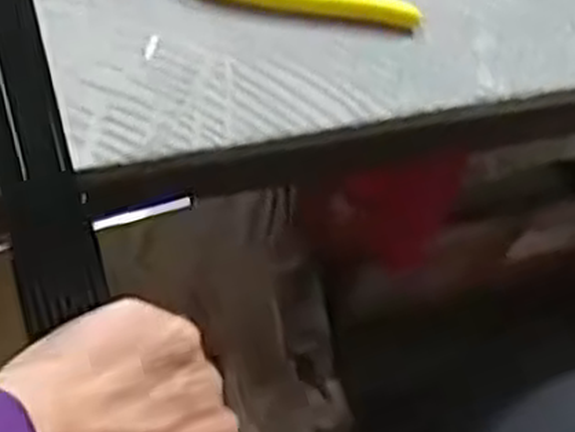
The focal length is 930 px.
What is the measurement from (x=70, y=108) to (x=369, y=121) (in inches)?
5.14

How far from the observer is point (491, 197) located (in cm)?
118.5

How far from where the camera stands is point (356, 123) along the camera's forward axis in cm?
41.2

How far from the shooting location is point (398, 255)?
92.3cm

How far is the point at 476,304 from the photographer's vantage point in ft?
4.014

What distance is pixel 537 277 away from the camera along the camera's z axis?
1.182 meters

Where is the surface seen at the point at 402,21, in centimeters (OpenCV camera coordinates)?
(5.3, -9.2, 44.5)

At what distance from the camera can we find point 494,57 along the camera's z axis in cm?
44.6

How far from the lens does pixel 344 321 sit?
1.276 m

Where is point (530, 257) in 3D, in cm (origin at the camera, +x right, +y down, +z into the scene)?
(29.0, 4.9, 118.3)

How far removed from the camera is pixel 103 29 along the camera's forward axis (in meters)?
0.415

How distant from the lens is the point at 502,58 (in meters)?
0.446

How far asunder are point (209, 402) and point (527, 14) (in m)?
0.262

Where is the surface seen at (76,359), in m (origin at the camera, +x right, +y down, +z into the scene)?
(-0.065, 0.044, 0.286)
